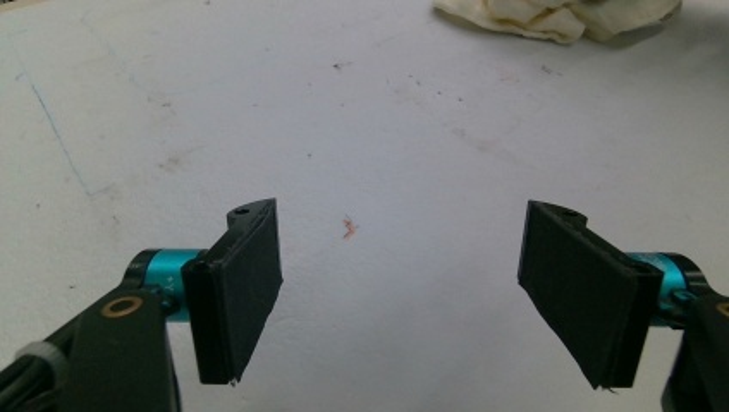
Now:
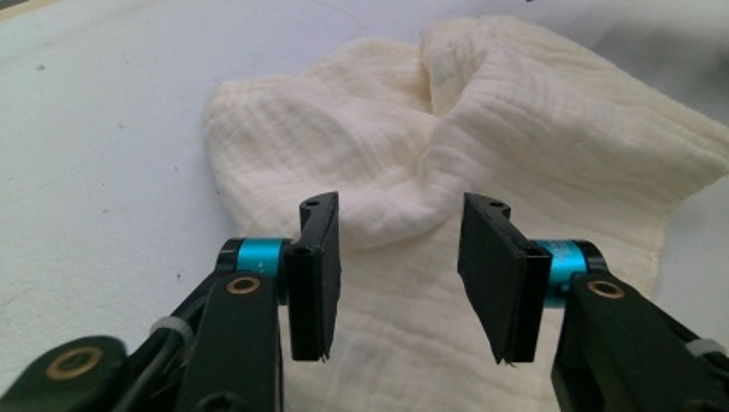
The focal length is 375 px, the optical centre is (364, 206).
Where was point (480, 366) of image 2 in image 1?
hidden
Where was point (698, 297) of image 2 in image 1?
out of view
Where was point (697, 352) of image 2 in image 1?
on the gripper
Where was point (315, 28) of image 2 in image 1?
out of view
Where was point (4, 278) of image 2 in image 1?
[184, 137]
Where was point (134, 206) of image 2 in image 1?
[276, 106]
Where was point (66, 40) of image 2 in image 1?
out of view
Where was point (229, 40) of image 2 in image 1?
out of view
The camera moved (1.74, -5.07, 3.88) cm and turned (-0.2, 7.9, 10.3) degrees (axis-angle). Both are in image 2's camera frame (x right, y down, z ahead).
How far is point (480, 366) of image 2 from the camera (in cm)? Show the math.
In image 1: hidden, so can't triangulate
Depth by eye ≈ 14.1 cm
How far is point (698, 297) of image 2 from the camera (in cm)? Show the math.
In image 1: out of view, so can't triangulate
Depth by eye ≈ 15.9 cm
